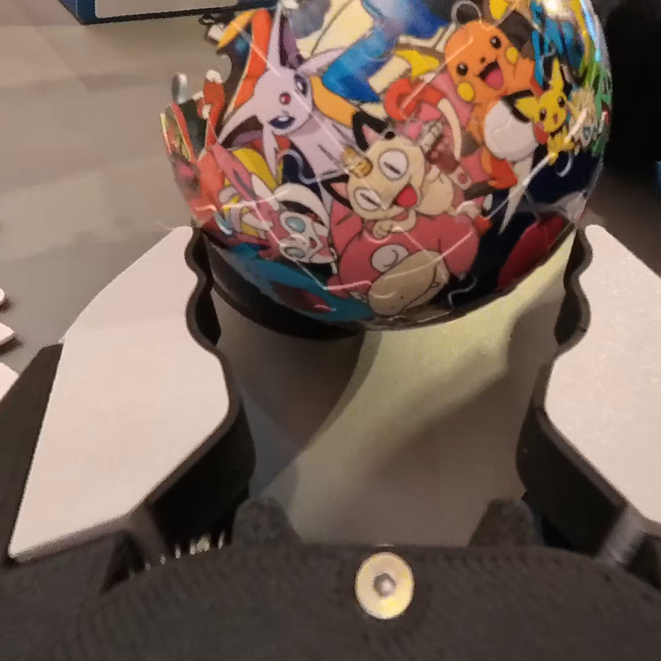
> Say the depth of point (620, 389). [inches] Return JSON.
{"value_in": 2.8}
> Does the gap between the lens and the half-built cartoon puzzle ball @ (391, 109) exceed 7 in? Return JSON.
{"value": false}
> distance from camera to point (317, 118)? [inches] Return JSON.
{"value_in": 3.4}
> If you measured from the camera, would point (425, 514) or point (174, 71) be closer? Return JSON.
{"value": "point (425, 514)"}
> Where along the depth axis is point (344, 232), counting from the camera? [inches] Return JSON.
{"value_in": 3.8}
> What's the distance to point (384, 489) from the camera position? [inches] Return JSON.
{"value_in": 6.7}
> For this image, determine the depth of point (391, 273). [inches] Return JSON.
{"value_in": 4.1}
